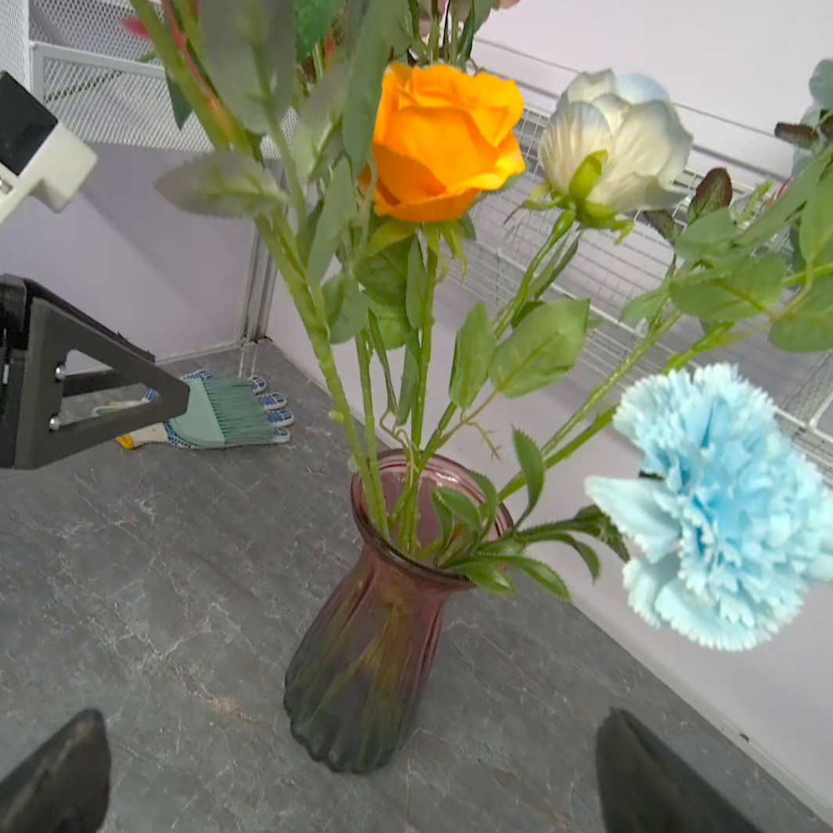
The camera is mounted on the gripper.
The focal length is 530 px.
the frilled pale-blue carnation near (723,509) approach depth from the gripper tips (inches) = 2.2
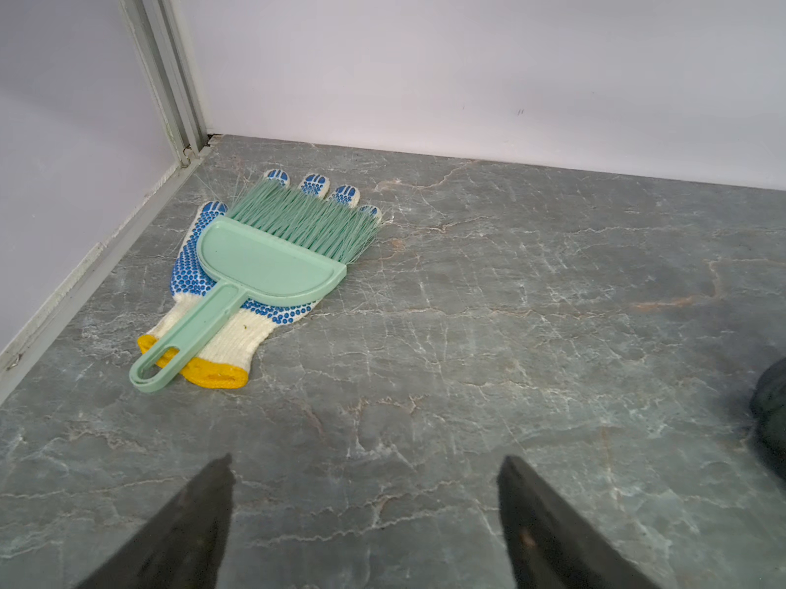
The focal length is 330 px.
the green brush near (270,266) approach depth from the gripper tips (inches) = 6.5
